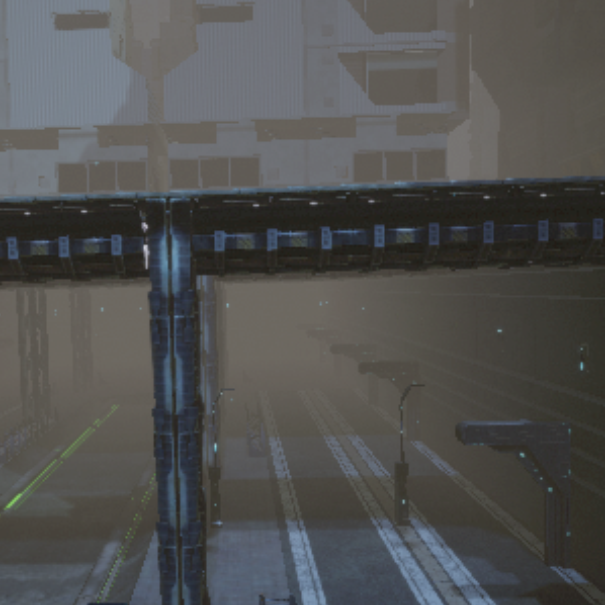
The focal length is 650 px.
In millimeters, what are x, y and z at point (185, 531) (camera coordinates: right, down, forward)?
(-3095, 5948, 16364)

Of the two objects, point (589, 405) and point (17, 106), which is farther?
point (17, 106)

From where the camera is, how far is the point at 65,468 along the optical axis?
38055 mm

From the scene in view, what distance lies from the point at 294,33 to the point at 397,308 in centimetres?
2631

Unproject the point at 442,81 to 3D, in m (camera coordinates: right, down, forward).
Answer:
(11.98, -19.59, 60.81)

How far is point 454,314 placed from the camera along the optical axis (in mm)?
34941

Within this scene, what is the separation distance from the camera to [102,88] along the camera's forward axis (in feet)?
180

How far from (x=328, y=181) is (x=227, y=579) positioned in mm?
41074

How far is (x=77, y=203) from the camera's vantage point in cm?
1662

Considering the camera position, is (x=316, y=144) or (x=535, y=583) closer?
(x=535, y=583)

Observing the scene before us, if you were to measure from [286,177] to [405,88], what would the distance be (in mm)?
12741

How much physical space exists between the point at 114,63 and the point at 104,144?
700 cm

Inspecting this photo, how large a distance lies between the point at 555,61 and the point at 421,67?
12838 millimetres

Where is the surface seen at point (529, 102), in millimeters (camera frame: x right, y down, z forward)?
(18882, -17050, 59362)

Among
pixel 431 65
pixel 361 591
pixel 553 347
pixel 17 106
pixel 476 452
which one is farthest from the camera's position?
pixel 431 65

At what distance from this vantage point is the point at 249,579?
69.9 ft

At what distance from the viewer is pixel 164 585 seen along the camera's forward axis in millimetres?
16426

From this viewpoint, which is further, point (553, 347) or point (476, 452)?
point (476, 452)

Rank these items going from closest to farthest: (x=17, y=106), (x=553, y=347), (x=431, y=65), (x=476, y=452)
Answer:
1. (x=553, y=347)
2. (x=476, y=452)
3. (x=17, y=106)
4. (x=431, y=65)

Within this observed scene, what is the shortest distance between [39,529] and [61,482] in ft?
23.8

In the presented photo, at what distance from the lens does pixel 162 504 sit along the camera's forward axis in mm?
16332

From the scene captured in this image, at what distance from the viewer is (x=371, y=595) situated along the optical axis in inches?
806

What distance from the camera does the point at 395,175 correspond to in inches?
2278
